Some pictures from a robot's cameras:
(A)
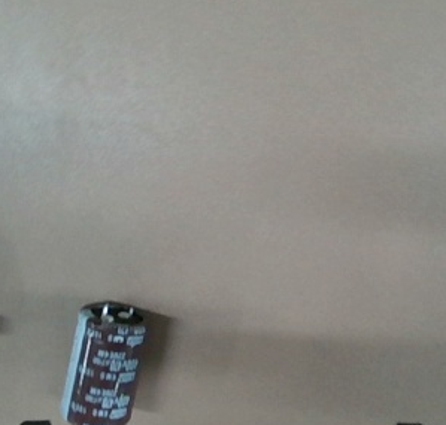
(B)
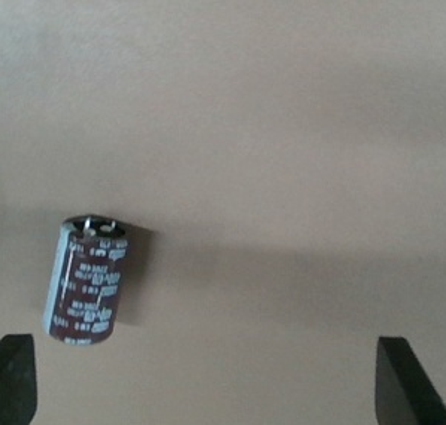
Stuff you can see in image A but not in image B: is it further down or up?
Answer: up
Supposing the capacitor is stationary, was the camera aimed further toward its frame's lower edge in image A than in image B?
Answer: no
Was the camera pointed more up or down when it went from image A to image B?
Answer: down
